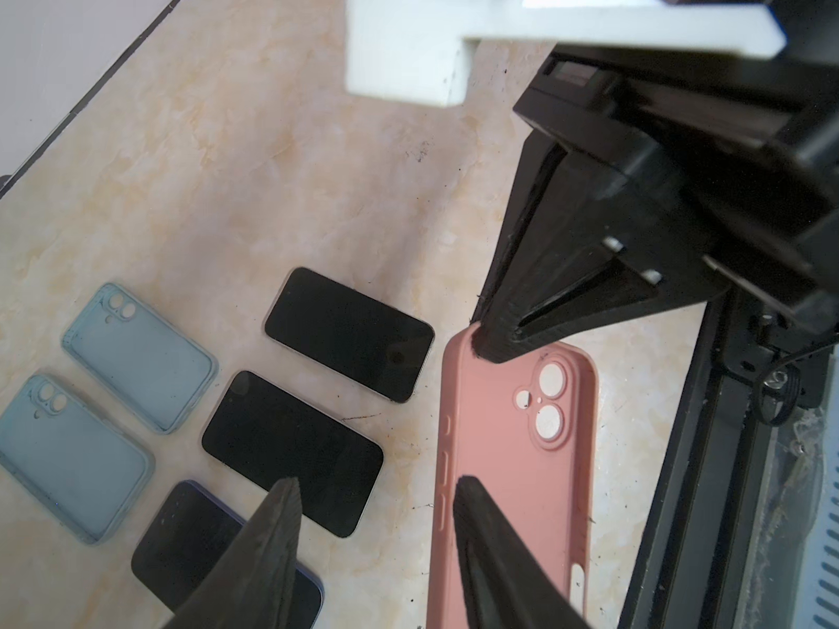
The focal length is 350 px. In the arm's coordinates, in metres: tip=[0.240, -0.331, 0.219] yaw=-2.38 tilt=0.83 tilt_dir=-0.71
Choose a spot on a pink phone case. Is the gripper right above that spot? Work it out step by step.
Pink phone case: pixel (534, 473)
Going straight down, the gripper lands at: (396, 460)
Gap right in the picture ~ 0.063 m
Gap up in the picture ~ 0.002 m
Picture right, in the arm's axes = (cos(yaw), sin(yaw)) = (cos(-2.38), sin(-2.38)) = (-0.724, -0.690)
Picture up, in the arm's axes = (-sin(yaw), cos(yaw)) = (0.690, -0.724)
Move = gap right * picture right + gap up * picture up = 0.063 * (-0.724, -0.690) + 0.002 * (0.690, -0.724) = (-0.044, -0.045) m
Target = tip + move = (0.240, -0.331) + (-0.044, -0.045) = (0.196, -0.376) m
Length of the move = sqrt((-0.044)**2 + (-0.045)**2) = 0.063 m
Lined up (within 0.02 m)? 0.063 >= 0.02, so no
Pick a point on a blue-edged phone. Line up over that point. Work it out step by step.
Blue-edged phone: pixel (195, 527)
Going straight down, the gripper lands at: (396, 460)
Gap right in the picture ~ -0.162 m
Gap up in the picture ~ -0.045 m
Picture right, in the arm's axes = (cos(yaw), sin(yaw)) = (cos(-2.38), sin(-2.38)) = (-0.724, -0.690)
Picture up, in the arm's axes = (-sin(yaw), cos(yaw)) = (0.690, -0.724)
Move = gap right * picture right + gap up * picture up = -0.162 * (-0.724, -0.690) + (-0.045) * (0.690, -0.724) = (0.086, 0.144) m
Target = tip + move = (0.240, -0.331) + (0.086, 0.144) = (0.326, -0.187) m
Length of the move = sqrt(0.086**2 + 0.144**2) = 0.168 m
Lined up before moving (within 0.02 m)? 0.168 >= 0.02, so no
